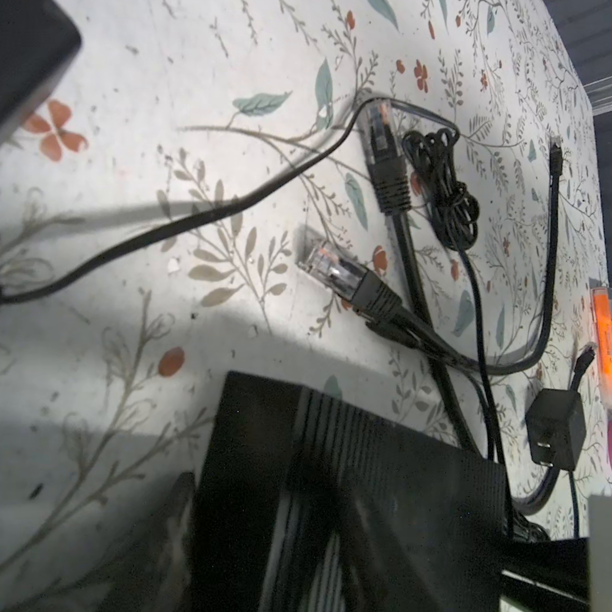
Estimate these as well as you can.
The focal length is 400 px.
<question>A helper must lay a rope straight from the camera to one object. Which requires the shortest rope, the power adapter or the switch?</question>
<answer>the switch</answer>
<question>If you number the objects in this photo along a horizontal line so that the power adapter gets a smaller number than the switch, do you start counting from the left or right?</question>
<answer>right</answer>
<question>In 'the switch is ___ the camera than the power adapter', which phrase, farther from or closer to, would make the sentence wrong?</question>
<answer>farther from</answer>
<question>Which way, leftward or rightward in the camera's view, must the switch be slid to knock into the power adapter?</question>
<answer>rightward</answer>
